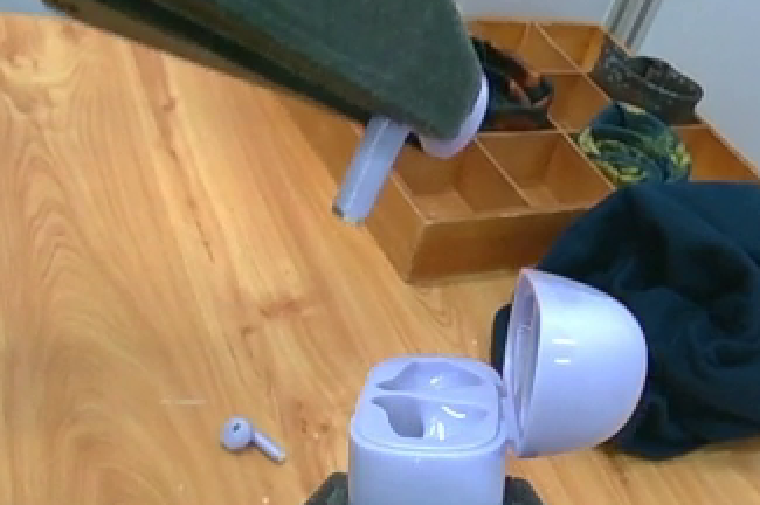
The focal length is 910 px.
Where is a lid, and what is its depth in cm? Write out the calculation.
Position in the image: (574, 351)
Opposite edges: (575, 281), (575, 447)
Size in pixels = 447 − 281 = 166 px
True size ≈ 2.2 cm
Depth = focal length × true size / size in pixels = 910 × 2.2 / 166 = 12.1 cm
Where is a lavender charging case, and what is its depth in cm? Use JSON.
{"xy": [438, 422], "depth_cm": 12.3}
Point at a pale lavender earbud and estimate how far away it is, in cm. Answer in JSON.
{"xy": [239, 433], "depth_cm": 45.1}
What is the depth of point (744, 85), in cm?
80.1
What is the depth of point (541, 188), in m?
0.711
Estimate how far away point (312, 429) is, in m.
0.479
